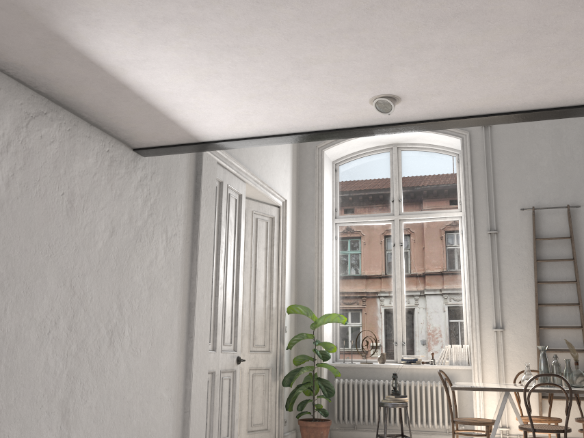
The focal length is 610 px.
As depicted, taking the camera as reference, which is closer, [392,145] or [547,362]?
[547,362]

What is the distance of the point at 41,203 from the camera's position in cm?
339

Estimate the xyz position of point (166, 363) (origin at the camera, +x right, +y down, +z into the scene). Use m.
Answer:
(-0.95, 1.10, 4.61)

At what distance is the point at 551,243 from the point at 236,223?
3729mm

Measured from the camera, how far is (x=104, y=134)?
401cm

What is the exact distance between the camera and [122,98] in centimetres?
345

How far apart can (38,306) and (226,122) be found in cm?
153

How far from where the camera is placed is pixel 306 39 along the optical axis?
277 centimetres

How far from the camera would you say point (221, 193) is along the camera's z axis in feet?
19.1

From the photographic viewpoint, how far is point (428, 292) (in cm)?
788

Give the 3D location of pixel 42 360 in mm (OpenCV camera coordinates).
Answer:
(-1366, 776, 3338)

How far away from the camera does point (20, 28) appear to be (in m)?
2.72

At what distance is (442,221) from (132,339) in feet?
16.4

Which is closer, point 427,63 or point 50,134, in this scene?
point 427,63

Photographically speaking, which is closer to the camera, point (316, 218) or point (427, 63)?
point (427, 63)

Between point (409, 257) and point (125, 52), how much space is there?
579 centimetres

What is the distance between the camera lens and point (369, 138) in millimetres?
8143

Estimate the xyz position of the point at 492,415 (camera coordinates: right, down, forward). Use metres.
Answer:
(2.28, 2.23, 6.88)

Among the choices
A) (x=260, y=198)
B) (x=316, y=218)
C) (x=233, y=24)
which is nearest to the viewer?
(x=233, y=24)

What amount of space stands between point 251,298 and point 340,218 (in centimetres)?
215

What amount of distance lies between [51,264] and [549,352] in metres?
5.60

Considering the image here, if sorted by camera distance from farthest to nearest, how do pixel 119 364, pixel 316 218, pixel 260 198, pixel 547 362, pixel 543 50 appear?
pixel 316 218
pixel 260 198
pixel 547 362
pixel 119 364
pixel 543 50

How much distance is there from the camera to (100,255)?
3.89 meters
